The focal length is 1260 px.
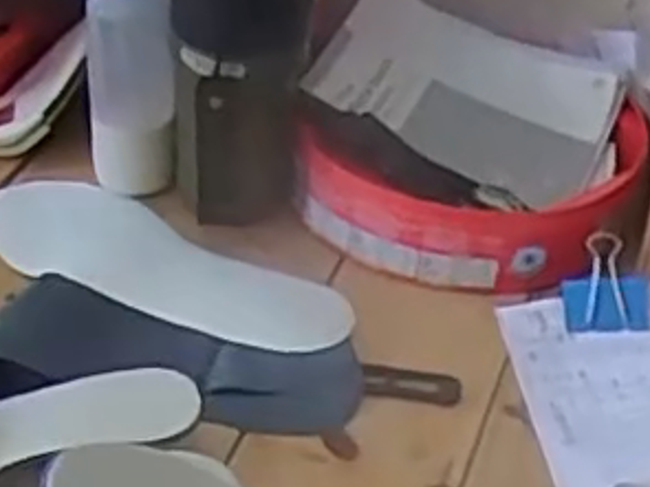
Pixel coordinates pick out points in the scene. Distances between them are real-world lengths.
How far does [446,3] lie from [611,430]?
0.37 metres

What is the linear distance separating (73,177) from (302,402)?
10.55 inches

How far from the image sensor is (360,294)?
84.7cm

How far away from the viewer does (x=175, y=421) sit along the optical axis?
2.190 feet

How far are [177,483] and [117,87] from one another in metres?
0.34

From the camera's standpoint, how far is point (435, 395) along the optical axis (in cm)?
73.9

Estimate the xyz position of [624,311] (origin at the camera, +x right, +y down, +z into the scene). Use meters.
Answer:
(0.186, 0.042, 0.802)

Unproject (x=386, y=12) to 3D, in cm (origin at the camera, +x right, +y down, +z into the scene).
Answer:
(4.5, -17.0, 92.8)

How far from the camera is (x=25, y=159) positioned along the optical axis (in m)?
0.89

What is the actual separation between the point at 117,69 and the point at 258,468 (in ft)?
0.94

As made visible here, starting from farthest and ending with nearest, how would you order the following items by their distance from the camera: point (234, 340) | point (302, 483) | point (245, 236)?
point (245, 236)
point (234, 340)
point (302, 483)

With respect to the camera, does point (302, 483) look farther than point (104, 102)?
No

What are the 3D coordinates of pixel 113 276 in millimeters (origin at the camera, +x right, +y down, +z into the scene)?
(-134, 21, 791)

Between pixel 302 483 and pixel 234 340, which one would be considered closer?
pixel 302 483

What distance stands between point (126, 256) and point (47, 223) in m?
0.06

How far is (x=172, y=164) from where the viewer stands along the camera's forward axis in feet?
2.87

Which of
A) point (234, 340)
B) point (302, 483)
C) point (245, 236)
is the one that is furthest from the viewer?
point (245, 236)

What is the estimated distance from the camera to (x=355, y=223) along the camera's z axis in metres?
0.83

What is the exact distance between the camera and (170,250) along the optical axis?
2.728 feet

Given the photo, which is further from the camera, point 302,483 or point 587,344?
point 587,344

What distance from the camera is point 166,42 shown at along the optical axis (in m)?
0.80

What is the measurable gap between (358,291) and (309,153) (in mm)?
100

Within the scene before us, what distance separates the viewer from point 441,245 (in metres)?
0.81
